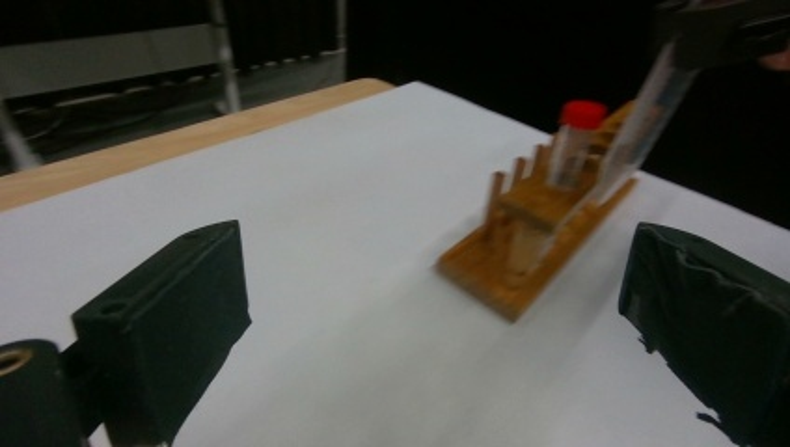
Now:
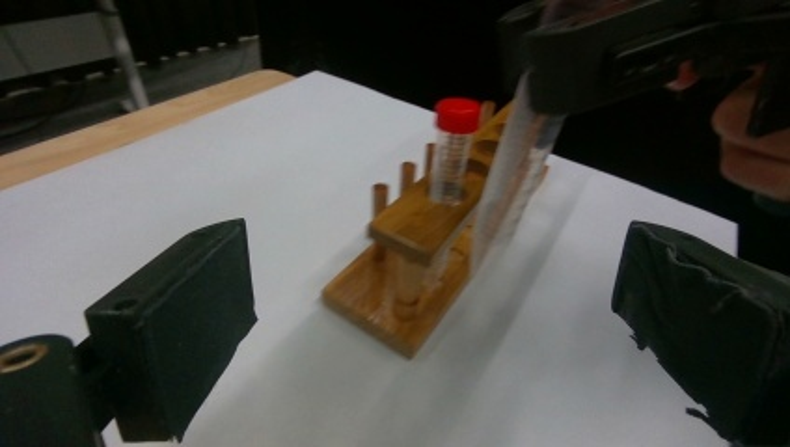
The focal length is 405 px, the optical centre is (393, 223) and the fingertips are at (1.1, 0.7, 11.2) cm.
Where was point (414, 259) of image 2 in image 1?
[539, 227]
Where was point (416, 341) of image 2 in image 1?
[520, 307]
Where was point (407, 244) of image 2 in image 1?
[534, 215]
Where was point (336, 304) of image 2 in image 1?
[448, 272]
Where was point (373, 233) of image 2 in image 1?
[500, 208]
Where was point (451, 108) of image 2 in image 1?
[578, 109]
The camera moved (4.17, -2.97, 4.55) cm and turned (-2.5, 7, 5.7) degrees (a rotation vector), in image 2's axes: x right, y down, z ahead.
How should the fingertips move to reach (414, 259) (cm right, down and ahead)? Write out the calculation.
In image 1: (539, 227)
Lens distortion: small
Corrected for the turn = (539, 227) rotated by (2.5, -7, -5.7) degrees = (484, 198)
Parallax in x = 484 - 414 = 70 px
Pixels from centre = 484 - 393 = 91 px
Depth = (focal length · move right - pixels from centre · move ahead) / parallax = (405 · 4.17 - 91 · 4.55) / 70 = (1688.85 - 414.05) / 70 = 1274.8 / 70 = 18.2 cm
Right of the camera = (x - centre x) · depth / focal length = (414 - 393) · 18.2 / 405 = 0.9 cm
Down from the camera = (y - centre y) · depth / focal length = (259 - 223) · 18.2 / 405 = 1.6 cm
Offset = (right, down, depth) - fingertips = (0.9, 1.6, 18.2) - (1.1, 0.7, 11.2) = (-0.2, 0.9, 7.0) cm
Between the fingers? no
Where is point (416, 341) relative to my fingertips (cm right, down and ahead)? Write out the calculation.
In image 1: (520, 307)
Lens distortion: small
Corrected for the turn = (520, 307) rotated by (2.5, -7, -5.7) degrees = (473, 276)
Parallax in y = 276 - 341 = -65 px
Pixels from centre = 276 - 223 = 53 px
Depth = (focal length · move down - pixels from centre · move ahead) / parallax = (405 · (-2.97) - 53 · 4.55) / (-65) = (-1202.85 - 241.15) / (-65) = -1444 / (-65) = 22.2 cm
Right of the camera = (x - centre x) · depth / focal length = (416 - 393) · 22.2 / 405 = 1.3 cm
Down from the camera = (y - centre y) · depth / focal length = (341 - 223) · 22.2 / 405 = 6.5 cm
Offset = (right, down, depth) - fingertips = (1.3, 6.5, 22.2) - (1.1, 0.7, 11.2) = (0.2, 5.8, 11.0) cm
Between the fingers? no
